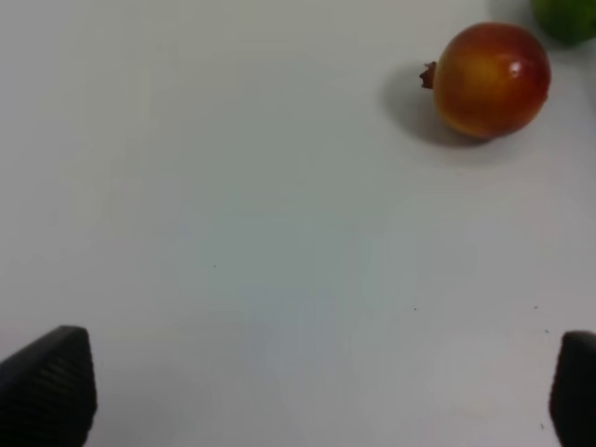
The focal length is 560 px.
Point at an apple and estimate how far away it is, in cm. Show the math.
Location: (491, 67)
Edge pixels: (461, 32), (519, 128)
Apparent size = √((519 - 461)² + (128 - 32)²) = 112 px
True size ≈ 8.0 cm
Distance = focal length · true size / apparent size = 560 · 8.0 / 112 = 40.0 cm
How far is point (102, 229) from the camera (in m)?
0.417
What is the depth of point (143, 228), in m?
0.416
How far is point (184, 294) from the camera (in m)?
0.387
